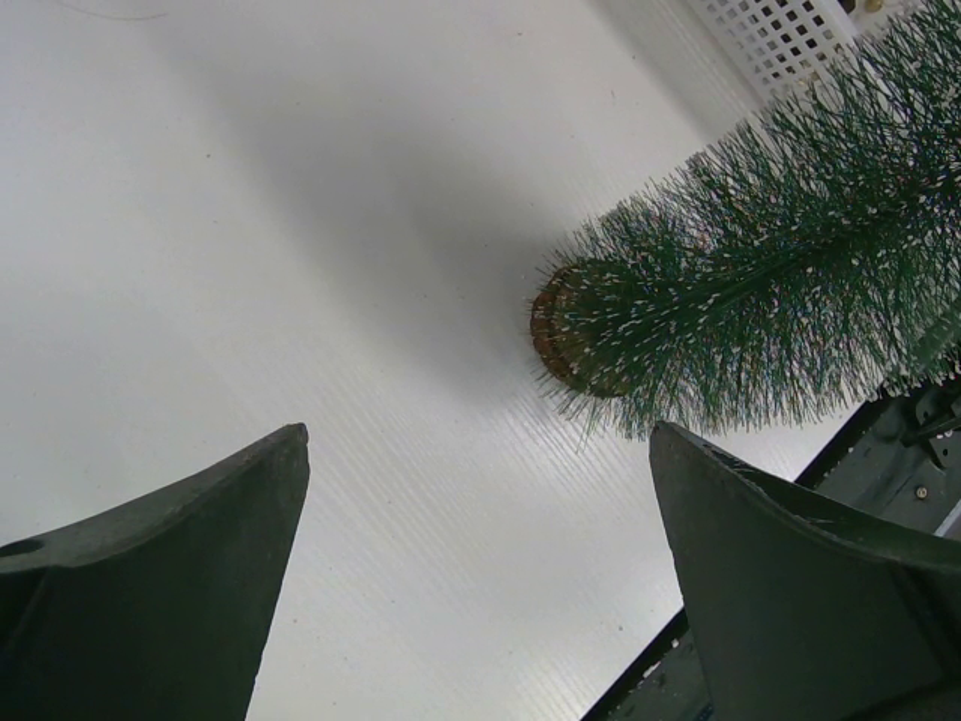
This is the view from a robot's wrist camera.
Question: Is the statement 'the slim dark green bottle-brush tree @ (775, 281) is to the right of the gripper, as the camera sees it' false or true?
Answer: true

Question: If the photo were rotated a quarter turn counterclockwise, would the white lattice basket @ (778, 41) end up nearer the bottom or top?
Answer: top

